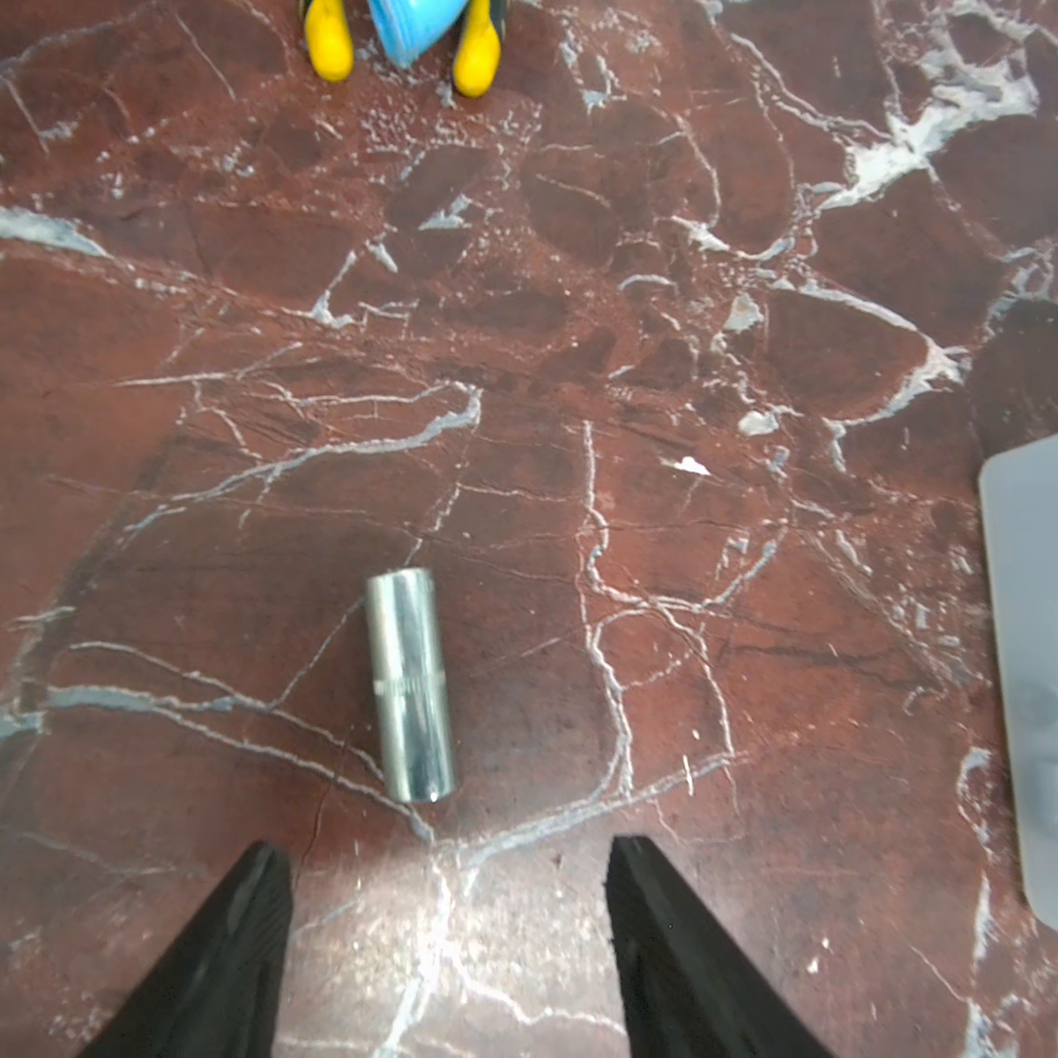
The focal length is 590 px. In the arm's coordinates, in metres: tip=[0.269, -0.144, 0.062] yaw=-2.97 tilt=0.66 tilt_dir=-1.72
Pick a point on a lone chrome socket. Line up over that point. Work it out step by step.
Lone chrome socket: at (412, 686)
Spot straight below the gripper: (407, 798)
Offset right in the picture ≈ 0.000 m
Offset up in the picture ≈ 0.023 m
Picture right, in the arm's axes = (cos(yaw), sin(yaw)) = (cos(-2.97), sin(-2.97)) = (-0.985, -0.171)
Picture up, in the arm's axes = (-sin(yaw), cos(yaw)) = (0.171, -0.985)
Move = offset right * picture right + offset up * picture up = 0.000 * (-0.985, -0.171) + 0.023 * (0.171, -0.985) = (0.004, -0.023) m
Goal = tip + move = (0.269, -0.144) + (0.004, -0.023) = (0.273, -0.167) m
Distance to move = sqrt(0.004^2 + (-0.023)^2) = 0.023 m
Lined up before moving (within 0.02 m)? 0.023 >= 0.02, so no
